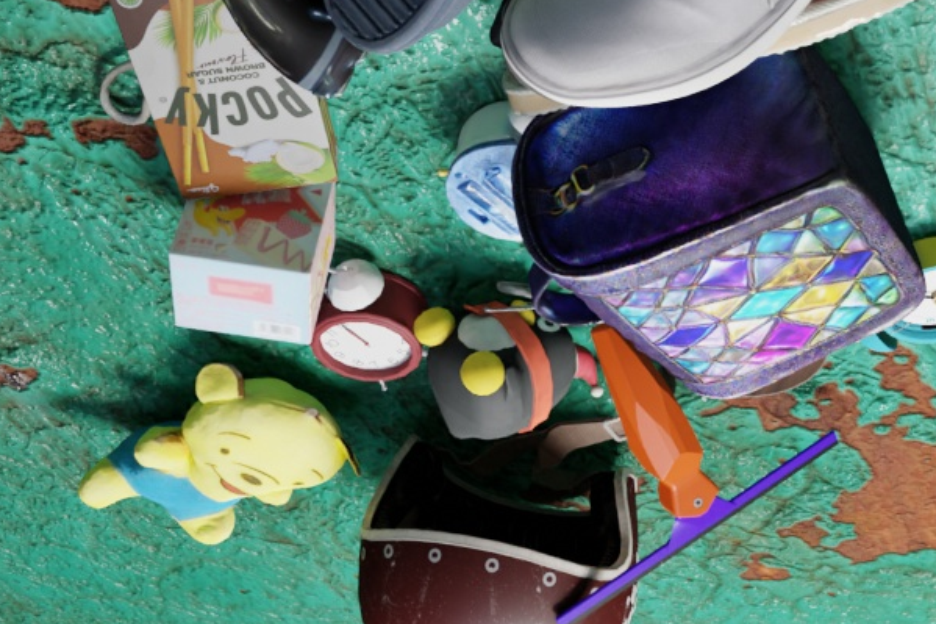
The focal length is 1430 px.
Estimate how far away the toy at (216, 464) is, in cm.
115.6
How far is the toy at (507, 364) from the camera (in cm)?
102.9
